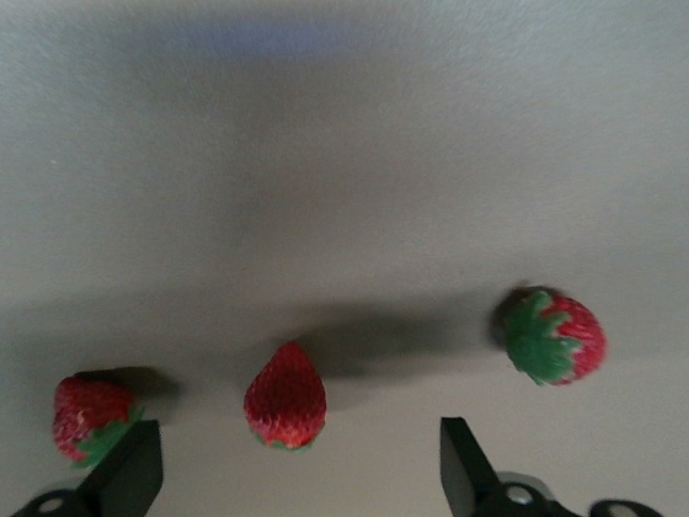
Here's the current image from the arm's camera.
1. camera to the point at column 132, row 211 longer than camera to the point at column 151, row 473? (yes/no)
yes
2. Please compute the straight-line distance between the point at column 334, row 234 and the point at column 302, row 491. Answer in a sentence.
Measured in 3D, the distance from the point at column 334, row 234 to the point at column 302, row 491 is 13.7 centimetres.
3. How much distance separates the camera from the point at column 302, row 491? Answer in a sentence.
The camera sees the point at column 302, row 491 at a depth of 22.9 centimetres.
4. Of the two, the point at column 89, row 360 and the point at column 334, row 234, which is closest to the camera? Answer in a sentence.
Comparing the point at column 89, row 360 and the point at column 334, row 234, the smaller distance from the camera belongs to the point at column 334, row 234.
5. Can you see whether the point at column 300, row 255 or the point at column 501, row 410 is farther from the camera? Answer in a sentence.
Of the point at column 300, row 255 and the point at column 501, row 410, the more distant from the viewpoint is the point at column 501, row 410.
